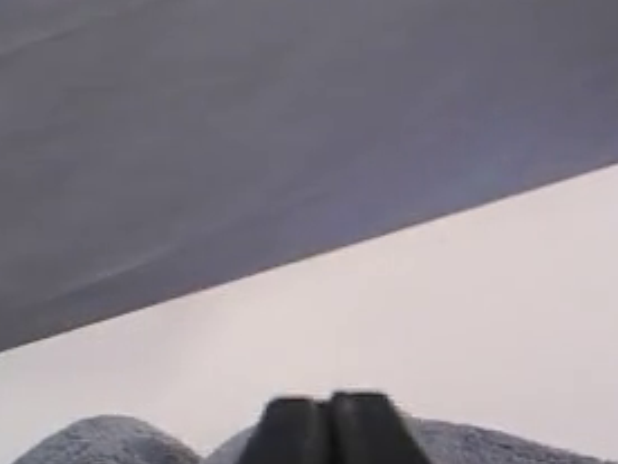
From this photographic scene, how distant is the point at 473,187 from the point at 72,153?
1.211 ft

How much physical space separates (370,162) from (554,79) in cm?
17.5

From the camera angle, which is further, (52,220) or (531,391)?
(52,220)

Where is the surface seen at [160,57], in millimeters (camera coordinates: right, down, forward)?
(-116, -136, 857)

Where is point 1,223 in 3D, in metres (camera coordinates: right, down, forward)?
(-0.256, -0.007, 0.919)

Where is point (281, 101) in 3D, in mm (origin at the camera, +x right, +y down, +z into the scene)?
(-23, -107, 909)

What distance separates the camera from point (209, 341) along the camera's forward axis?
17.29 inches

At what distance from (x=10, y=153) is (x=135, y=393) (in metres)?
0.50

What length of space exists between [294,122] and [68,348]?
503mm

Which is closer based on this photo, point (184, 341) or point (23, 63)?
point (184, 341)

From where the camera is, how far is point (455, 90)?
37.08 inches

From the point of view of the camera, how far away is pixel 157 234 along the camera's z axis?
0.96 metres

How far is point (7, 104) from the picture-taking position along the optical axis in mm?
853

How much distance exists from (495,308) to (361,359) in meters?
0.06

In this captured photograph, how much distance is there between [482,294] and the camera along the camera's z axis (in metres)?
0.43

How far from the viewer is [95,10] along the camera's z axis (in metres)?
0.82

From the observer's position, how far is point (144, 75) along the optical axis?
864 mm

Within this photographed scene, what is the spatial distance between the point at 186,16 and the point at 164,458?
0.52m

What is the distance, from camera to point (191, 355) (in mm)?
436

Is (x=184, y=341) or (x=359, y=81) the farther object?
(x=359, y=81)

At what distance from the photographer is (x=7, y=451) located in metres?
0.42
